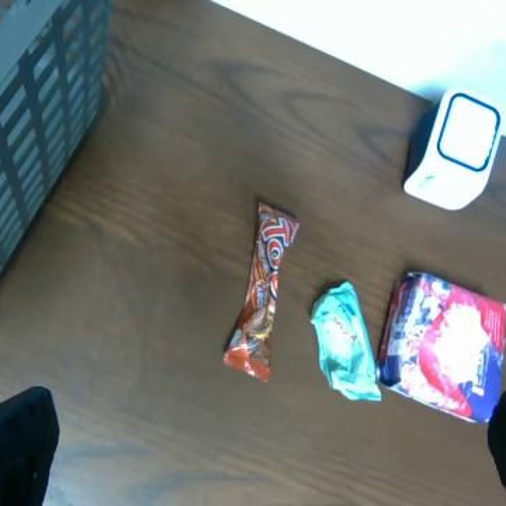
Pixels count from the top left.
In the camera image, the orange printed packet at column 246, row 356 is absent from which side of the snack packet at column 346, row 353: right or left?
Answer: Right
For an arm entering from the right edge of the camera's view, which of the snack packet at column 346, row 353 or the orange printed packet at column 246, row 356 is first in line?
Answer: The snack packet
